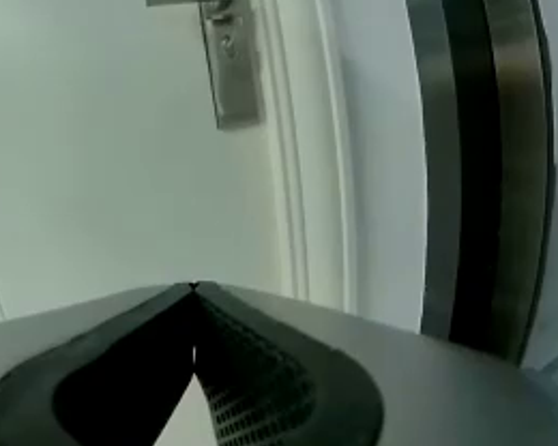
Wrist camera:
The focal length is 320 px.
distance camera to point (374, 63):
51.1 centimetres
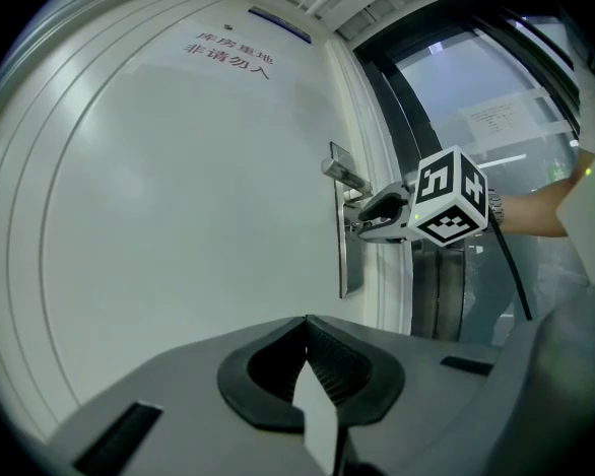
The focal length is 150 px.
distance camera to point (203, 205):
16.0 centimetres
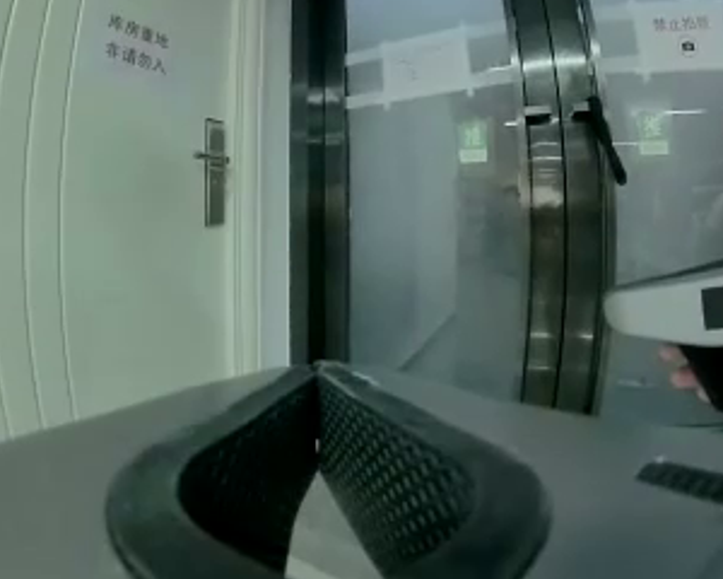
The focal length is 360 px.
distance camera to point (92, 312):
74.4 centimetres
